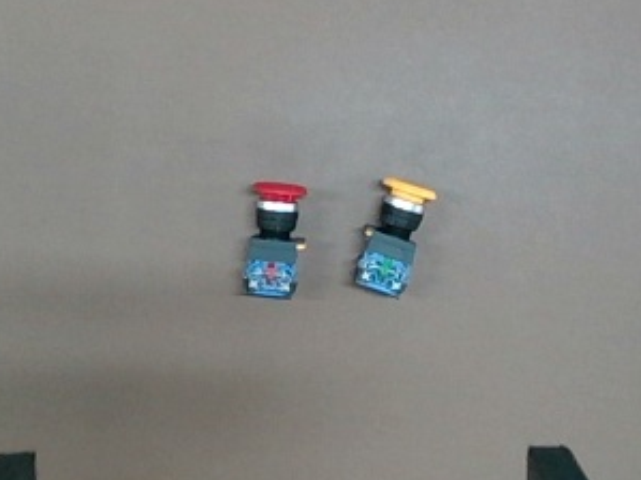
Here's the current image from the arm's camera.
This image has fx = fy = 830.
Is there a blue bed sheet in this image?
No.

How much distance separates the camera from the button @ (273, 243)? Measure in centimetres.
Along the camera's viewing axis, the button @ (273, 243) is 56.7 cm out.

